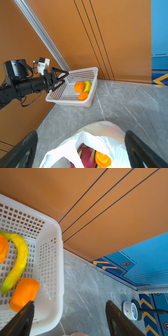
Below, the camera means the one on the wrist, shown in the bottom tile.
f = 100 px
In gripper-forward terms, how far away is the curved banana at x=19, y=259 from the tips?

Only counting the approach direction, the curved banana at x=19, y=259 is forward of the fingertip plane by 16.4 centimeters.

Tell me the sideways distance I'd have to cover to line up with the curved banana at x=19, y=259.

Measured left/right from the fingertips, the curved banana at x=19, y=259 sits 13.4 centimeters left.

